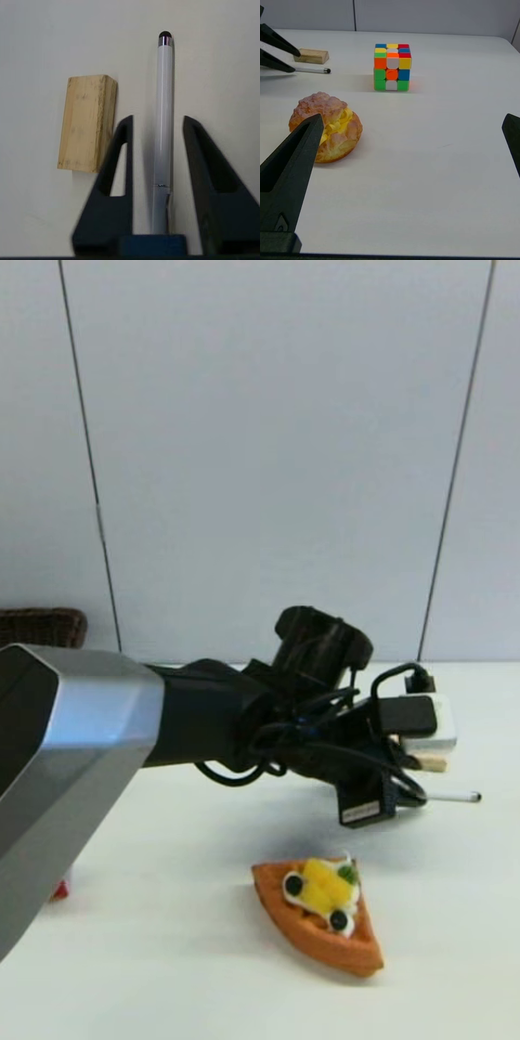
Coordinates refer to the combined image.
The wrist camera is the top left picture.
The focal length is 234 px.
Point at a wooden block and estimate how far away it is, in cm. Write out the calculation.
Position in the image: (88, 123)
Edges: (81, 171), (93, 75)
Size in the image = √((93 − 81)² + (171 − 75)²) = 97 px
Physical size ≈ 5.8 cm
Depth = focal length × physical size ÷ size in the image = 234 × 5.8 ÷ 97 = 14.0 cm
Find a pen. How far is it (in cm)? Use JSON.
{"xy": [163, 108], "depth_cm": 13.4}
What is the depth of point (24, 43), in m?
0.198
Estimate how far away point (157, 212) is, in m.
0.123
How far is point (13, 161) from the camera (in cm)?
18.2
